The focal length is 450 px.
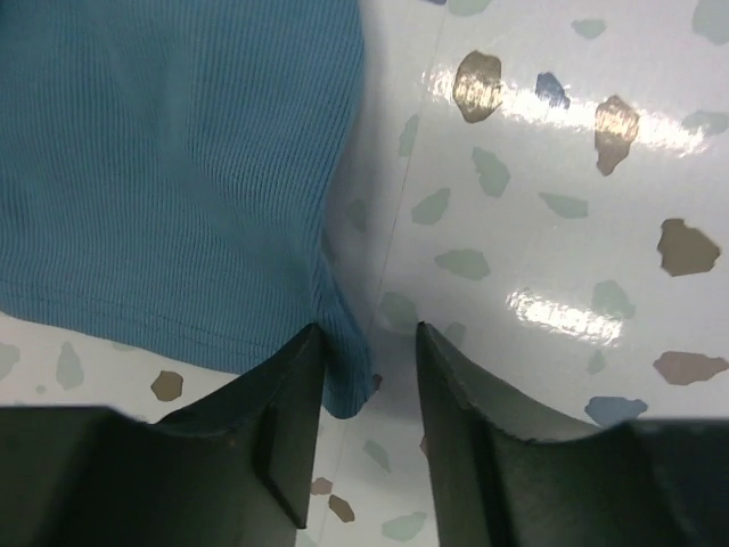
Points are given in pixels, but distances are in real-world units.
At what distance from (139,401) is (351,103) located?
145 mm

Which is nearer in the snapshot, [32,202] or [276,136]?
[276,136]

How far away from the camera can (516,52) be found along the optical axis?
0.409ft

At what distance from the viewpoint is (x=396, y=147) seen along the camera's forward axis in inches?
5.40

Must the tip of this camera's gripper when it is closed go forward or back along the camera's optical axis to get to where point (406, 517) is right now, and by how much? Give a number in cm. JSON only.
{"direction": "forward", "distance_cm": 2.5}

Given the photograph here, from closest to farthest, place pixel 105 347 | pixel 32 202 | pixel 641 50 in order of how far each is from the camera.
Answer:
pixel 641 50, pixel 32 202, pixel 105 347

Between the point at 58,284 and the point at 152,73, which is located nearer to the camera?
the point at 152,73

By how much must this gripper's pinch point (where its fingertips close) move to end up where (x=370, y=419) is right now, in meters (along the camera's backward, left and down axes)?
(-0.016, 0.000, 0.034)

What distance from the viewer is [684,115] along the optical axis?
0.400 feet

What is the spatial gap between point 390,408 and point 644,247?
0.098 meters

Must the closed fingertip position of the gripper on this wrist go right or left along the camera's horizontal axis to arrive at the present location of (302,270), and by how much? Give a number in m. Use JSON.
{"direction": "left", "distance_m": 0.021}

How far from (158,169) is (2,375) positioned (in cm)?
12.6

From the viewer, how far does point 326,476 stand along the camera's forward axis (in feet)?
0.577

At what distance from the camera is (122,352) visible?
176 millimetres

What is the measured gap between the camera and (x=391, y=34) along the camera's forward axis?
129 millimetres

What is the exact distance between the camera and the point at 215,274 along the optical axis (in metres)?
0.155

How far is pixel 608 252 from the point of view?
0.135 m

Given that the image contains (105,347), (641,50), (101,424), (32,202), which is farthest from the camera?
(105,347)

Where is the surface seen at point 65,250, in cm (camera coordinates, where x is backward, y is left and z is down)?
(-16.1, 11.2, -1.1)

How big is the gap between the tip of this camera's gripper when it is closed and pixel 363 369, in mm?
13

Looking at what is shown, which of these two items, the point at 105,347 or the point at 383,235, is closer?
the point at 383,235

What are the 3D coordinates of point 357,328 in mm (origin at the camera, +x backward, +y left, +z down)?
(-152, 6, 16)

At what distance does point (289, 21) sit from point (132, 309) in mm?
113

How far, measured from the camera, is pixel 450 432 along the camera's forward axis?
84mm

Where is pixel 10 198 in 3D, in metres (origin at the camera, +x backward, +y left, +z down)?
(-0.156, 0.128, -0.029)

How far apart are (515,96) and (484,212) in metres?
0.034

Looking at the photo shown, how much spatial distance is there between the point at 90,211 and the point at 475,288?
13.5 centimetres
